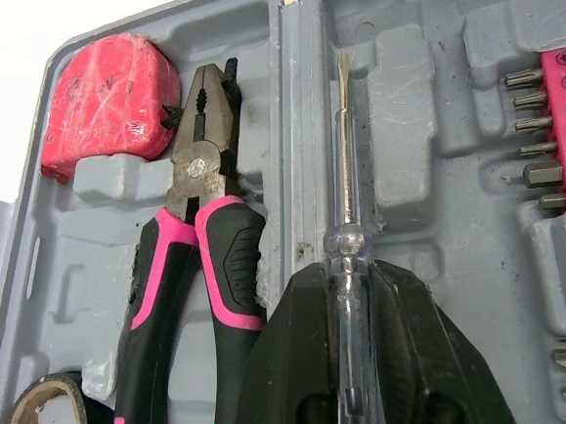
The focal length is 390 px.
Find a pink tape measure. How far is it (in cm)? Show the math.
Position in the image: (103, 108)
Endpoints: (49, 118), (180, 86)
Apparent size = √((180 - 49)² + (118 - 86)²) = 135 px
Actual size ≈ 5.9 cm
Distance = focal length × actual size / apparent size = 390 × 5.9 / 135 = 17.0 cm
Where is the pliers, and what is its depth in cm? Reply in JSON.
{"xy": [196, 196], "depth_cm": 13.3}
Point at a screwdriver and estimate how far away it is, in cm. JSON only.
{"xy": [344, 147], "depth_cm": 11.5}
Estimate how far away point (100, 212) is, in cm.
16.0
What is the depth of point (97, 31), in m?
0.173
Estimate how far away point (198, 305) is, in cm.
13.5
